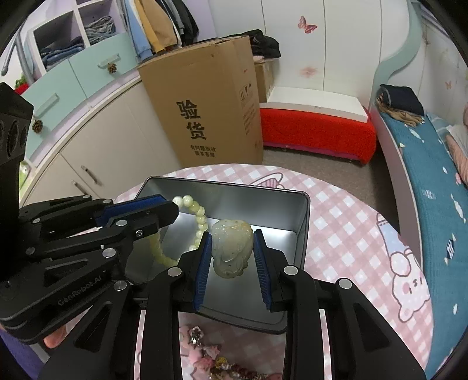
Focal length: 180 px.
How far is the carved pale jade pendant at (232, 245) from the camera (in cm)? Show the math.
True size ≈ 4.0 cm
Endpoints: (231, 219), (234, 277)
Size in pixels = √((234 − 231)² + (277 − 219)²) = 58 px
Depth = focal length × true size / size in pixels = 180 × 4.0 / 58 = 12.4 cm
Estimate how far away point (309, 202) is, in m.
0.115
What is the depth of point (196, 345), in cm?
12.1
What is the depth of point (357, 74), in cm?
80.5
